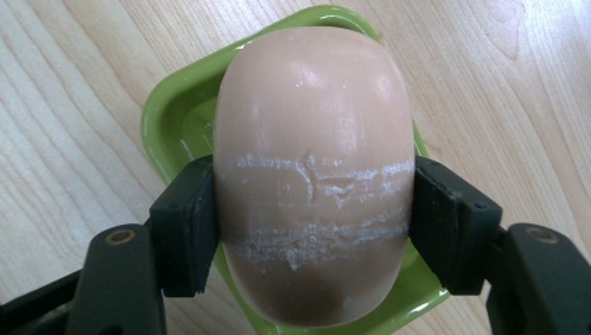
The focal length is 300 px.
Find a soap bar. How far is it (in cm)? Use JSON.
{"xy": [314, 143], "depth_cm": 7.1}
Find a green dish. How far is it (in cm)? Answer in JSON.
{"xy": [179, 108], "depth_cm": 11.2}
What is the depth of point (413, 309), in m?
0.132
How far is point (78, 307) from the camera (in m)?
0.049
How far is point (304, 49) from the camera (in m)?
0.073
